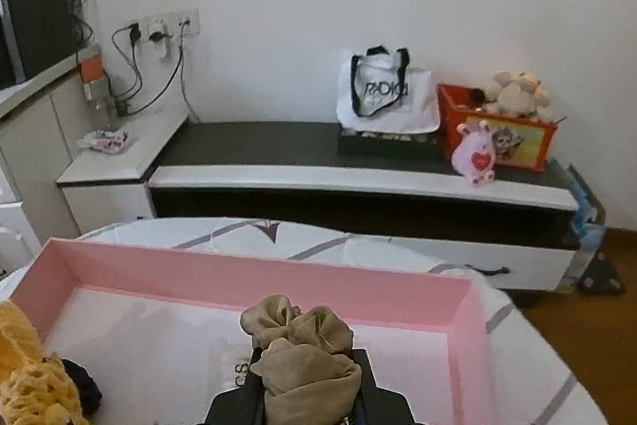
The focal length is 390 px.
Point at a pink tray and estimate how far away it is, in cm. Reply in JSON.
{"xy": [142, 280], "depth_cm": 24.5}
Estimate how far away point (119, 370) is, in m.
0.212
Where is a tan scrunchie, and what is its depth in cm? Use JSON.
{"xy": [312, 385], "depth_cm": 9.4}
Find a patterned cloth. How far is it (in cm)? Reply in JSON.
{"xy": [545, 410], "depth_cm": 18.8}
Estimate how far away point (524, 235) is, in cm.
98.8
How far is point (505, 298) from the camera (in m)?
0.255
